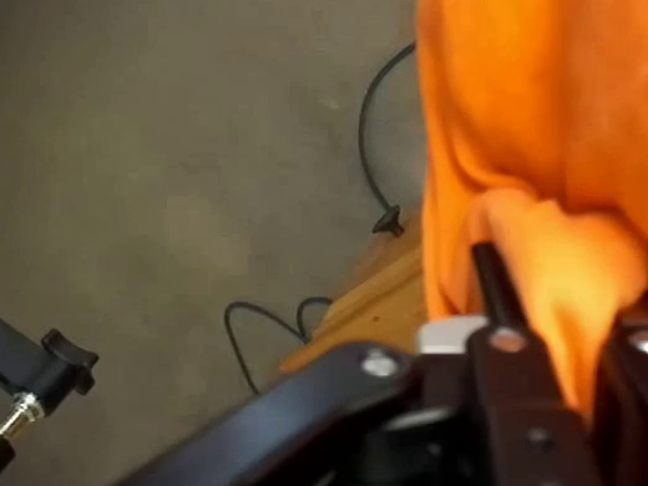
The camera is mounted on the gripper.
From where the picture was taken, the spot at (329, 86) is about 1.55 m away.
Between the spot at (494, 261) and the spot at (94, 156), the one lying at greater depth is the spot at (94, 156).
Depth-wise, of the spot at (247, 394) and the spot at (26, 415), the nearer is the spot at (26, 415).
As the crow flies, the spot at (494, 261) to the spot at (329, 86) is 1.42 m.
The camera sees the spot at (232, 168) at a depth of 1.80 m.
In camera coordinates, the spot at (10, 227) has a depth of 2.31 m.
